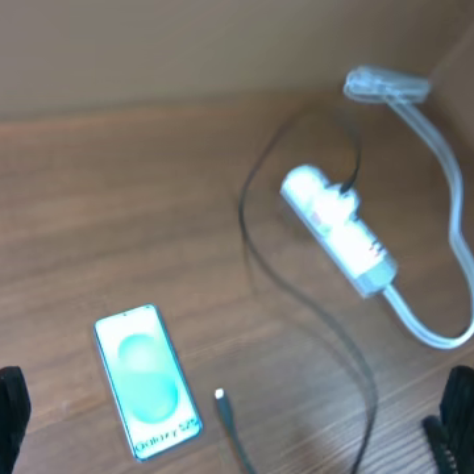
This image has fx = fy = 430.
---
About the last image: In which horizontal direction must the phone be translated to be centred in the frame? right
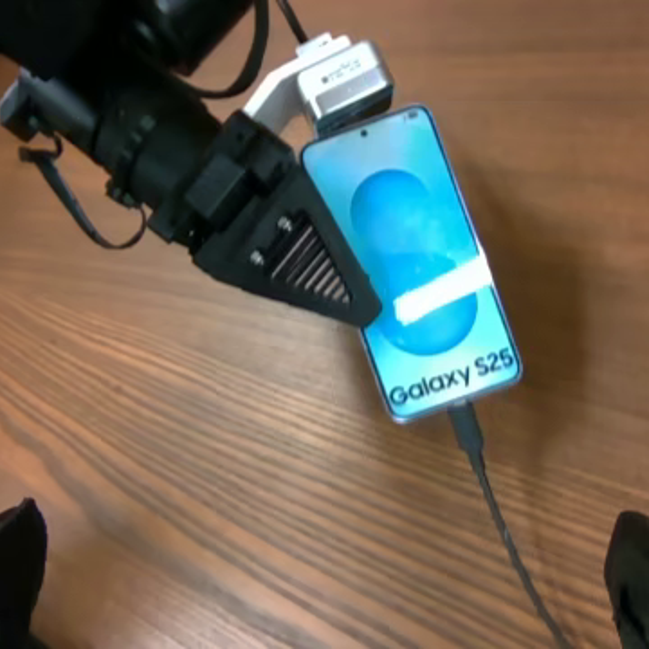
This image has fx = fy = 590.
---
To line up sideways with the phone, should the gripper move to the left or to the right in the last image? right
